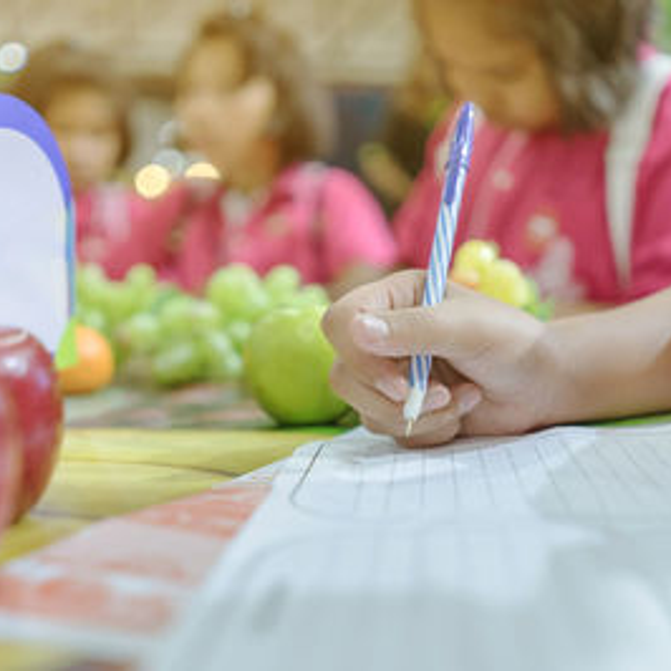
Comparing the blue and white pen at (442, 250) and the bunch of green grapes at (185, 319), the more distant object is the bunch of green grapes.
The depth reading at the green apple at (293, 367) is 71 centimeters.
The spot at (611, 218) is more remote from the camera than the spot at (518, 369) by 43 centimeters.
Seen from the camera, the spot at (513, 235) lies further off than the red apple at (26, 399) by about 66 centimeters.
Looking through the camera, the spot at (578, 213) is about 107 centimeters away.
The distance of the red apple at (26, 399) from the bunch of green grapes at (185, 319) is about 45 centimeters.
